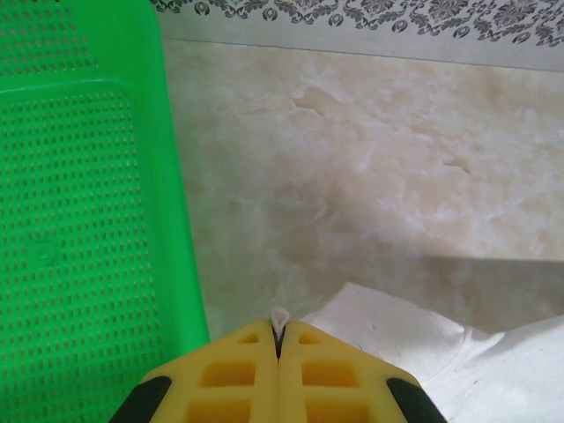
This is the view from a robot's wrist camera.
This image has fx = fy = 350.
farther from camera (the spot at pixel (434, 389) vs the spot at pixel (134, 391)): spot at pixel (434, 389)
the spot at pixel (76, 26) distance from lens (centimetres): 26
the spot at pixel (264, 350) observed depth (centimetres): 7
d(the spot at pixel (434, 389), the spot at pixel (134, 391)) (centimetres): 30
